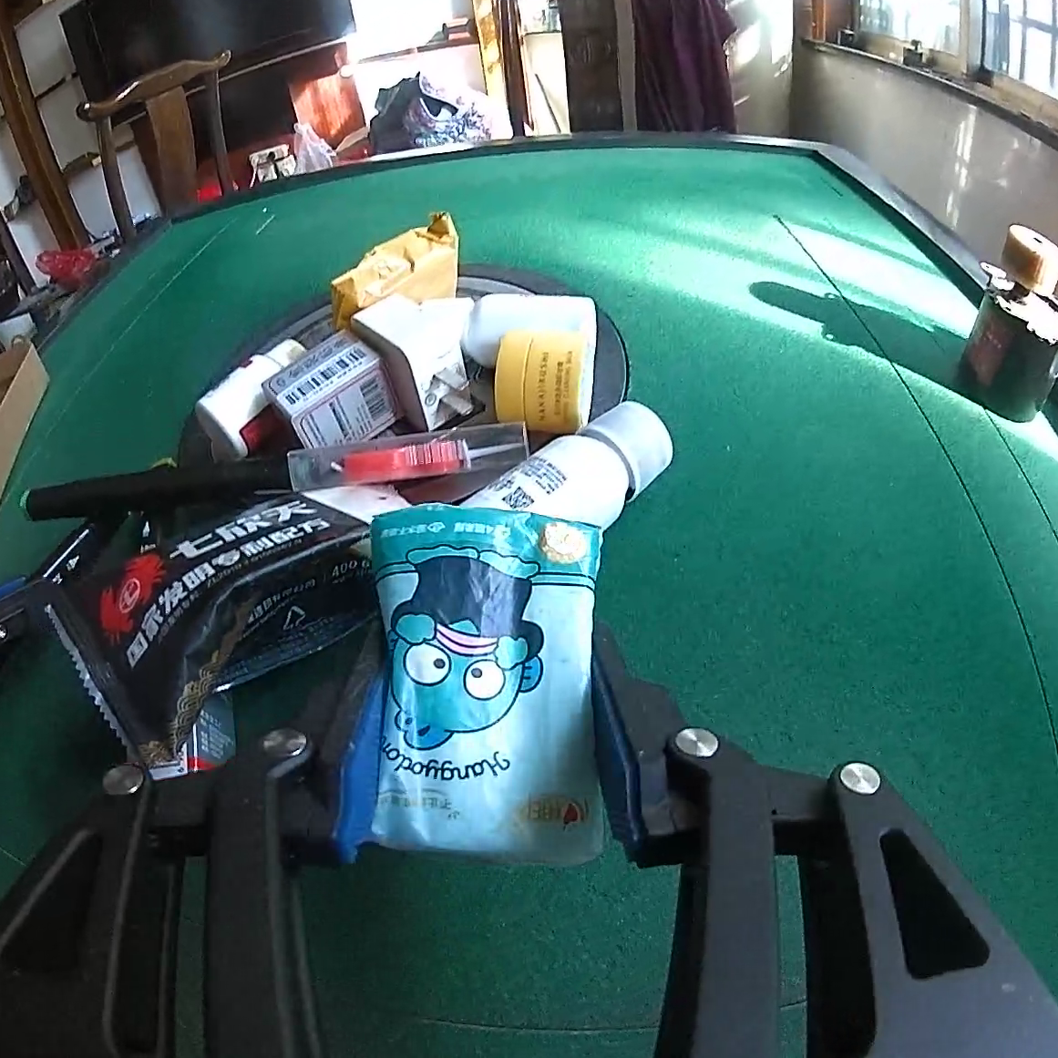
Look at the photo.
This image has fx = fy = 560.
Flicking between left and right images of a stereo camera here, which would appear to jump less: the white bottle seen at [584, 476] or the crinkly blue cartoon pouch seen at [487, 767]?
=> The white bottle.
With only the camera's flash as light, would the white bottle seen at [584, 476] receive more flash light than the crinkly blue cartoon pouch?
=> No.
